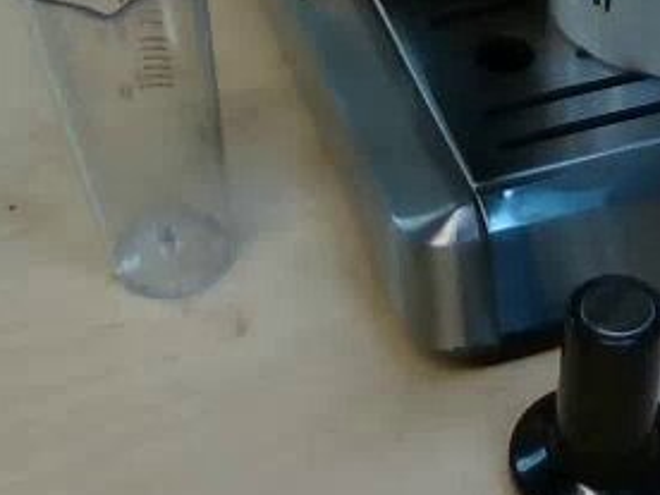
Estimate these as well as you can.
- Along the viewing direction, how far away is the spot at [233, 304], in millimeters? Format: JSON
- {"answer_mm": 450}
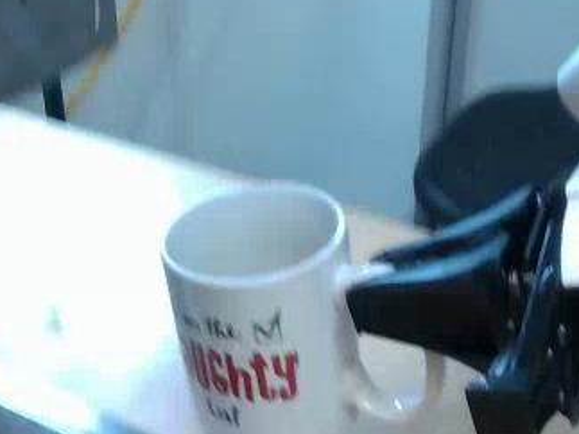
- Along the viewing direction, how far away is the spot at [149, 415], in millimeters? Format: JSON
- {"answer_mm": 532}
